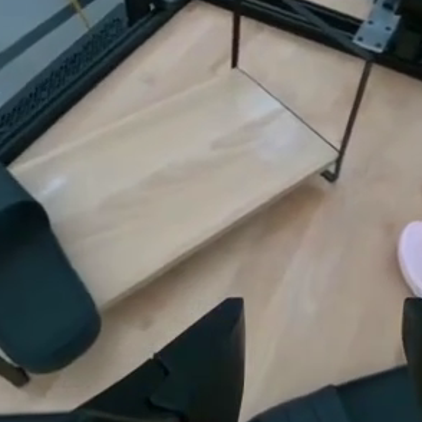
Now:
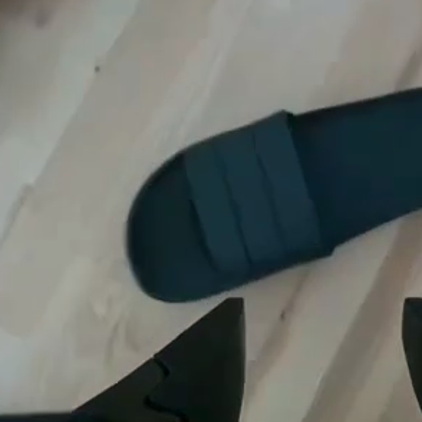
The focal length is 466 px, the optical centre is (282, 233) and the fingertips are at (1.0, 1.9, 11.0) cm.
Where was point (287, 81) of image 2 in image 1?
[322, 363]
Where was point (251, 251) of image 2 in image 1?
out of view
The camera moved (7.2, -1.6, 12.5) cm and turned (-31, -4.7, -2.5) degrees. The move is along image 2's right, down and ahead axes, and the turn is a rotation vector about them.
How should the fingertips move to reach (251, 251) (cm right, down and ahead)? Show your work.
Same point in image 1: out of view, so can't triangulate
Depth ≈ 27.9 cm
Right of the camera = (x − centre x) × depth / focal length = (251 − 282) × 27.9 / 466 = -1.9 cm
Down from the camera = (y − centre y) × depth / focal length = (251 − 233) × 27.9 / 466 = 1.1 cm
From the fingertips = (right, down, depth) − fingertips = (-1.9, 1.1, 27.9) − (1.0, 1.9, 11.0) = (-2.9, -0.8, 16.9) cm
Is that point where the fingertips would close? no
